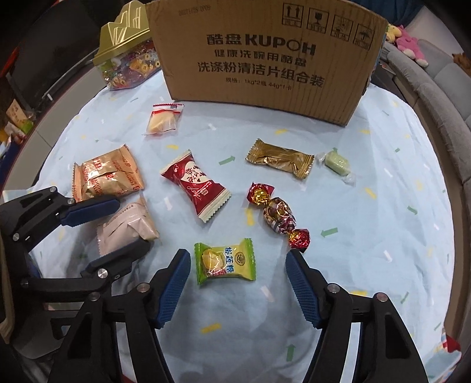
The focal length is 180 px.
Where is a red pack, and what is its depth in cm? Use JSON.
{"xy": [195, 188], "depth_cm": 13.6}
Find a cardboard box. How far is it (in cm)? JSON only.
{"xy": [265, 59], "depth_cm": 13.5}
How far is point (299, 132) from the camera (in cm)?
18.0
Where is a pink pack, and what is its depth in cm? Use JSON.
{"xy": [127, 230], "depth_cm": 11.5}
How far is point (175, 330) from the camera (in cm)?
10.7
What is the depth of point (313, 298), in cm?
7.0
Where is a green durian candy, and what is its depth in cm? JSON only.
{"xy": [225, 262], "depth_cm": 11.7}
